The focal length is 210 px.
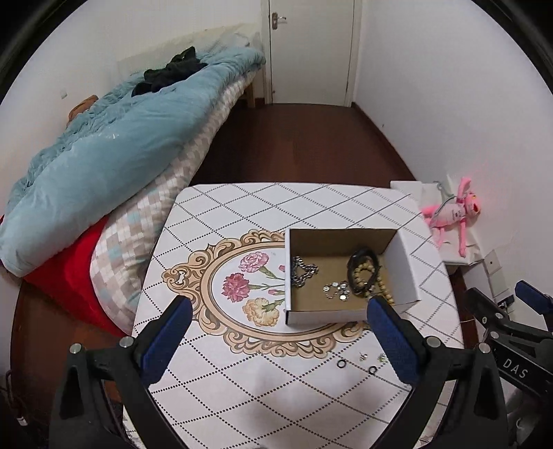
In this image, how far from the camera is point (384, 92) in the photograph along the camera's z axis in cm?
121.0

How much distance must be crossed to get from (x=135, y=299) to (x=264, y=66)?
7.099 ft

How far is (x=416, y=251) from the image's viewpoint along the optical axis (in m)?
0.345

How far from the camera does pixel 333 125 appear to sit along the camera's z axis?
5.253 feet

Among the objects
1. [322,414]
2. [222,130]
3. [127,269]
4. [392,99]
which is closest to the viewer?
[322,414]

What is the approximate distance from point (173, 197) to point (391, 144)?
147.9 centimetres

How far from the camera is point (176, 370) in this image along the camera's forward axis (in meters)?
0.232

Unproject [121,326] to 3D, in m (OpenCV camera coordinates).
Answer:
(-0.326, 0.192, 0.321)

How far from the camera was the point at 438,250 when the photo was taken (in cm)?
34.3

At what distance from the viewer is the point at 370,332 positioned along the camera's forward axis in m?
0.267

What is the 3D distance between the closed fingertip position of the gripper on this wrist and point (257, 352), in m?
0.180

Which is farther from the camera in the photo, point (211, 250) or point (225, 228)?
point (225, 228)

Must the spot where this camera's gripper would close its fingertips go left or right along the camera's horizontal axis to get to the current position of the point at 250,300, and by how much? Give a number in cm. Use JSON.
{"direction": "left", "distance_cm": 4.1}

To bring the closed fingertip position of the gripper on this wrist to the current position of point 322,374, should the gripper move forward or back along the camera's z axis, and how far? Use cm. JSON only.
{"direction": "forward", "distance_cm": 10.4}

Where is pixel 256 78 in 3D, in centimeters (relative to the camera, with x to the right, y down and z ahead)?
(-21.4, -155.2, 167.6)

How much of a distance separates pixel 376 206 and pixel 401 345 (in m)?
0.394

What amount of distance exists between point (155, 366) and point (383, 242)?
0.336 metres

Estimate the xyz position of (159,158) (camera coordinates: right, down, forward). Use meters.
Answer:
(-0.285, -0.184, 0.428)

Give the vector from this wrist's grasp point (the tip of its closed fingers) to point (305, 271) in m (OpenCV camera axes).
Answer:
(0.042, 0.022, 0.197)

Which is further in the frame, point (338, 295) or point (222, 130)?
point (222, 130)

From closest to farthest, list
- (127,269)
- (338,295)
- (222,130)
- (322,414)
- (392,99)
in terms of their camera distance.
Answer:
(322,414)
(338,295)
(127,269)
(392,99)
(222,130)

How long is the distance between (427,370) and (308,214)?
363 mm

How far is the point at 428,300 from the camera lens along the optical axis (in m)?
0.286

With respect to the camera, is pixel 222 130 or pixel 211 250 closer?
pixel 211 250

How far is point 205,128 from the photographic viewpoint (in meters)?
0.659

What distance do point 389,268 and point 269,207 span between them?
9.83 inches

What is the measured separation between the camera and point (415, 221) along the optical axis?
1.275 ft
